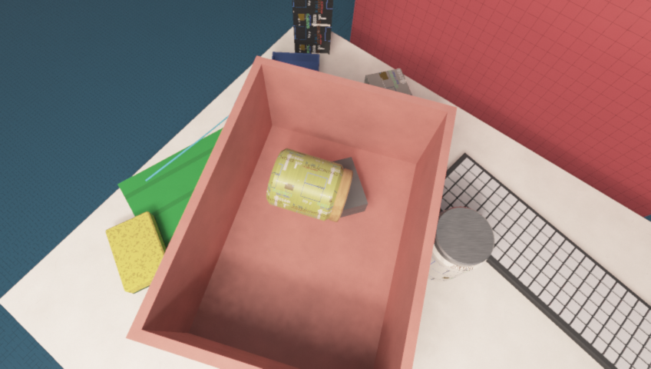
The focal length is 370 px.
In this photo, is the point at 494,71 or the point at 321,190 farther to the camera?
the point at 494,71

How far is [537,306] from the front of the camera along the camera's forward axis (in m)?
0.579

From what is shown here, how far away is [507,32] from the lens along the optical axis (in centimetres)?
80.5

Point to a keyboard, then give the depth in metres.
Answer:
(555, 271), 0.592 metres

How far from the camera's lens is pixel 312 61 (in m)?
0.756

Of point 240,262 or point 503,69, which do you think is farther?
point 503,69

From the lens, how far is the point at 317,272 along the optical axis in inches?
23.22

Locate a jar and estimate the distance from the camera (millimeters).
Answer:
(308, 185), 514 millimeters

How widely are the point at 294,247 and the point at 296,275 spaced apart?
0.045m

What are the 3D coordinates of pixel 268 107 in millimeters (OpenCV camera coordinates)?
(-98, -132, 634)

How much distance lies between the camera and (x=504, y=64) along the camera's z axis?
2.848 feet

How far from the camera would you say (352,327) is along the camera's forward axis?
1.836ft

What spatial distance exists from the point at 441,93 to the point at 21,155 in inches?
69.23

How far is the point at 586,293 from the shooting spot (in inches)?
22.86

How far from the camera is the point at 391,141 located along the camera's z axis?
0.628m

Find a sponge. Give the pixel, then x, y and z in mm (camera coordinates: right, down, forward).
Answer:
(137, 250), at (-289, 102, 566)

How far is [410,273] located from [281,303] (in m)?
0.214

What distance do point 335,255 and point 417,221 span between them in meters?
0.154

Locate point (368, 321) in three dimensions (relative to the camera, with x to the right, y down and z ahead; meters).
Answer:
(0.066, 0.209, 0.564)

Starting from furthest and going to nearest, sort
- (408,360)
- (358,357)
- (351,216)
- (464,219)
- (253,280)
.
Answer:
(351,216) > (253,280) > (358,357) > (464,219) > (408,360)
